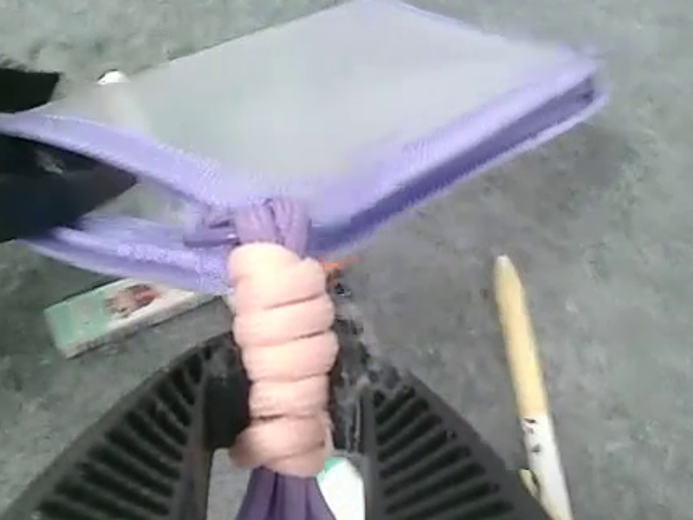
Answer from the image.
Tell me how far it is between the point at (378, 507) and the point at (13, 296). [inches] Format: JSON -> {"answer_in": 9}
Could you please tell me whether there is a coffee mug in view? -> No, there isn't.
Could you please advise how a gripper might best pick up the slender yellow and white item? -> Grip it gently across its narrow middle.
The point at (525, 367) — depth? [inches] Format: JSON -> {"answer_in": 12}
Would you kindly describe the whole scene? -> A see-through pouch with purple edging and a purple and peach cord pull is held up close to the camera, with black ribbed gripper fingers below it. Beneath it on a grey surface are a yellow and white pen-like item, a small green and white box-like item and a few partly hidden objects.
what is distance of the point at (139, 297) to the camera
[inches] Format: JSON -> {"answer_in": 11}
